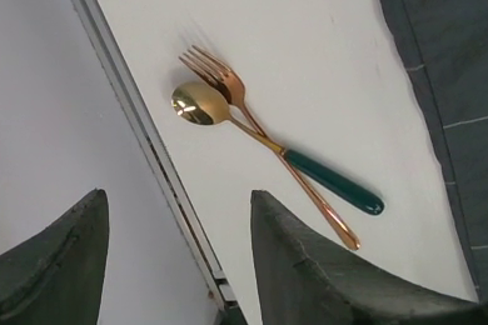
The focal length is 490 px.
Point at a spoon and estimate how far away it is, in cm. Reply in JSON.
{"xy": [199, 103], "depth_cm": 38.8}
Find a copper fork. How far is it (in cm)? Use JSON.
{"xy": [199, 59], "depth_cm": 39.3}
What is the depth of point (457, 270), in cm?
37.1
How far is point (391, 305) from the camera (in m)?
0.06
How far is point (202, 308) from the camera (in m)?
0.56
